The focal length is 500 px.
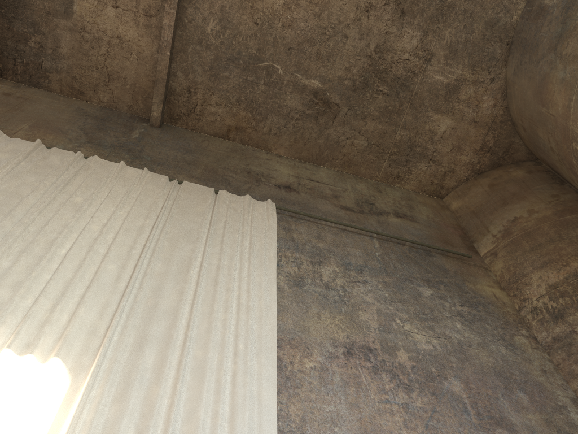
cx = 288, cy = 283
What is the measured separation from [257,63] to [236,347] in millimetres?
6671

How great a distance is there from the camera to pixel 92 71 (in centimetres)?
951

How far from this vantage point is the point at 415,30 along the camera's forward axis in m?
9.26

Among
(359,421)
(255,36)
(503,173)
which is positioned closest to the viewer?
(359,421)

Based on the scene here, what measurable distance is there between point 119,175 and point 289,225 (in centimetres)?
266

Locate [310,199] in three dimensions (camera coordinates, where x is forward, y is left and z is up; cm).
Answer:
(901, -38, 154)

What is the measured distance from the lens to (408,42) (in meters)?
9.37

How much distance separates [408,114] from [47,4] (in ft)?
23.1

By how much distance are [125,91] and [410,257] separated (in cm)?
637

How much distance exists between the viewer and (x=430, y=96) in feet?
32.6

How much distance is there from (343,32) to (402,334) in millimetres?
6127

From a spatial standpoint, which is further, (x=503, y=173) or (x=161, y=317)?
(x=503, y=173)

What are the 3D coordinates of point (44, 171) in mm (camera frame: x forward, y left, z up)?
(6742, 3318, 1529)

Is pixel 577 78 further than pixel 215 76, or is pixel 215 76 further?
pixel 215 76

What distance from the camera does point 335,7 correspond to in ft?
29.6

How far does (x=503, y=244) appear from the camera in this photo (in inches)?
348

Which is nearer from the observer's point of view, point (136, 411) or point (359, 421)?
point (136, 411)

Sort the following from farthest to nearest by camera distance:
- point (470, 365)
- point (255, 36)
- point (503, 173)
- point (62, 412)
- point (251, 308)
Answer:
point (503, 173) > point (255, 36) > point (470, 365) > point (251, 308) > point (62, 412)

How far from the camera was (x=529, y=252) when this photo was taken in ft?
27.4

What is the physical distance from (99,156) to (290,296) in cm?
417

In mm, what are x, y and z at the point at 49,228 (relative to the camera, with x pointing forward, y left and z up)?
(5658, 2726, 633)

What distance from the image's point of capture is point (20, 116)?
836 cm

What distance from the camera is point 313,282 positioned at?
6.67 m
